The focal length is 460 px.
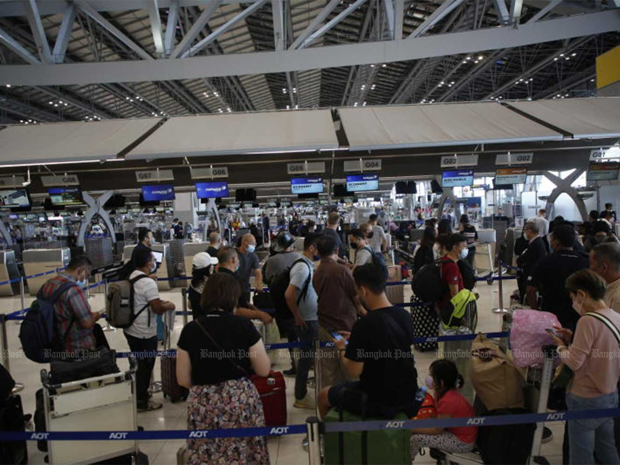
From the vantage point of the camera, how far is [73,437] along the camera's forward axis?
305cm

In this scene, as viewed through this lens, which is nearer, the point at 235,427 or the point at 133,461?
the point at 235,427

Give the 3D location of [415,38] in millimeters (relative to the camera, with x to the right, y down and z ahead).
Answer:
(2531, -4629, 10940)

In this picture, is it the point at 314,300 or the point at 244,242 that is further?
the point at 244,242

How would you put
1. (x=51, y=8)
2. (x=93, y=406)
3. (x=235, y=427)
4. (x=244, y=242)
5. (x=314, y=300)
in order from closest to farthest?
(x=235, y=427), (x=93, y=406), (x=314, y=300), (x=244, y=242), (x=51, y=8)

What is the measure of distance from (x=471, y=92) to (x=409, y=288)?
60.0 ft

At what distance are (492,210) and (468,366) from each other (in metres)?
29.7

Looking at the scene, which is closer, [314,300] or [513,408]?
[513,408]

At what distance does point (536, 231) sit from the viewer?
6955 mm

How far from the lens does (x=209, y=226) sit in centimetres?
2157

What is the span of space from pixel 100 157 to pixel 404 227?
16.5 meters

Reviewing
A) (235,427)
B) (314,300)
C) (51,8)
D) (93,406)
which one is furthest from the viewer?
(51,8)

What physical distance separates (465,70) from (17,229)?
27.9m

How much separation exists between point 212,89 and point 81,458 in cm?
1780

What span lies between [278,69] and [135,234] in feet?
45.9

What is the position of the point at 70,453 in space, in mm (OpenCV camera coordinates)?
(-1796, 1655, 3423)

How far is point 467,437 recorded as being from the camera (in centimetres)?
325

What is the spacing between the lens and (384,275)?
9.86 feet

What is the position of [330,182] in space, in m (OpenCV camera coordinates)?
(0.67, -1.65, 15.17)

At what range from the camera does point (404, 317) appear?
2899mm

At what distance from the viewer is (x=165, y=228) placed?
2990 centimetres

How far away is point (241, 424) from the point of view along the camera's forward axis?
9.48ft

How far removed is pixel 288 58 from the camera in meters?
11.0
